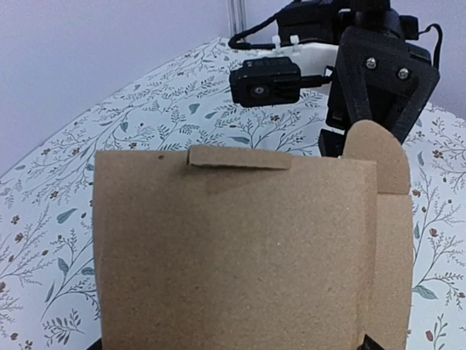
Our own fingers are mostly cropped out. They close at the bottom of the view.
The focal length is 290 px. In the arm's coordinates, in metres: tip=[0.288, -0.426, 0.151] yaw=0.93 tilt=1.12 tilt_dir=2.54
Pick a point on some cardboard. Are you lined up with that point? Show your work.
Cardboard: at (249, 265)
Spot straight below the gripper: (235, 349)
Offset right in the picture ≈ 0.007 m
Offset up in the picture ≈ 0.016 m
Picture right, in the arm's axes = (cos(yaw), sin(yaw)) = (cos(0.93), sin(0.93)) = (0.598, 0.802)
Picture up, in the arm's axes = (-sin(yaw), cos(yaw)) = (-0.802, 0.598)
Move = offset right × picture right + offset up × picture up = 0.007 × (0.598, 0.802) + 0.016 × (-0.802, 0.598) = (-0.009, 0.015) m
Goal = tip + move = (0.288, -0.426) + (-0.009, 0.015) = (0.279, -0.411) m
Length of the move = √((-0.009)² + 0.015²) = 0.017 m
Lined up (within 0.02 m)? 0.017 < 0.02, so yes
